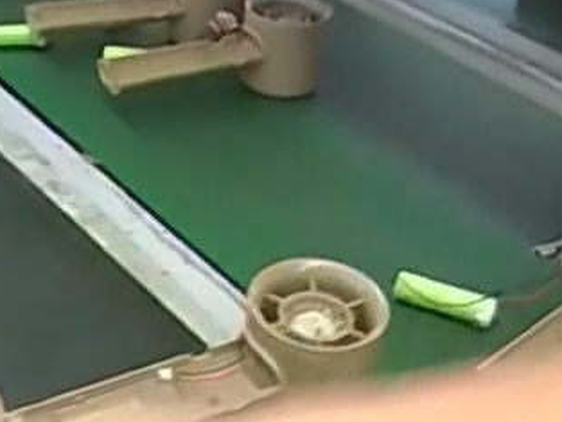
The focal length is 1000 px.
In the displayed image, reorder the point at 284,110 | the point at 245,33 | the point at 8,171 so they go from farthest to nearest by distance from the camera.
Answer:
the point at 284,110 > the point at 245,33 > the point at 8,171

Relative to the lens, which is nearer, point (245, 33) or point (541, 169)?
point (245, 33)

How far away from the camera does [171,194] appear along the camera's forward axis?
0.846m

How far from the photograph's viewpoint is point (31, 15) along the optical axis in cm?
68.2

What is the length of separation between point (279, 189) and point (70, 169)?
274 mm

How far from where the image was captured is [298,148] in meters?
0.787

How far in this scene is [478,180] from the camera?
801mm

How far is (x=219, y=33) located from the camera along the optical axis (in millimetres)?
683

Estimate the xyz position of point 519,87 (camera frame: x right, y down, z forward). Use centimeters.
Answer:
(17.3, -9.0, 74.1)

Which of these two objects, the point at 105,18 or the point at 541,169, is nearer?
the point at 105,18

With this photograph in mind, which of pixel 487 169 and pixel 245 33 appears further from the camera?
pixel 487 169

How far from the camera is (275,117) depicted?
2.478 ft

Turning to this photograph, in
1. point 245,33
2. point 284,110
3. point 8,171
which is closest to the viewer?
point 8,171

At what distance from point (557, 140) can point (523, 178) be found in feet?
0.138

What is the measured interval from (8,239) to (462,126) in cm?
36.2

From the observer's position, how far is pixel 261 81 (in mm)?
674

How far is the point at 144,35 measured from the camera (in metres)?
0.716

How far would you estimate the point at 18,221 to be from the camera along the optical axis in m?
0.571

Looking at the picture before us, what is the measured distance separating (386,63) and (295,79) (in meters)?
0.076

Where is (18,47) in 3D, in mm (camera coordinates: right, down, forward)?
(-188, -117, 706)

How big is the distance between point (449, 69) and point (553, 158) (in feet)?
0.378

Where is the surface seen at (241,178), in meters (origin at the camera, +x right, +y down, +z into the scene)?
(-0.033, -0.027, 0.825)

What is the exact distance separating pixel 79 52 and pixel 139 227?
8.70 inches
